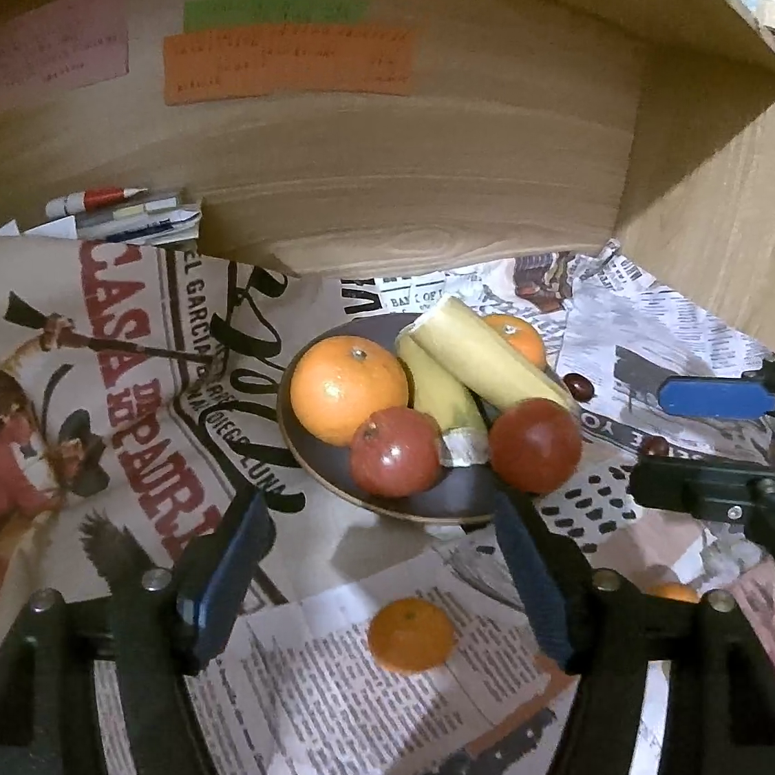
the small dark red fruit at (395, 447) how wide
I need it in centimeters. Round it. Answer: roughly 4 cm
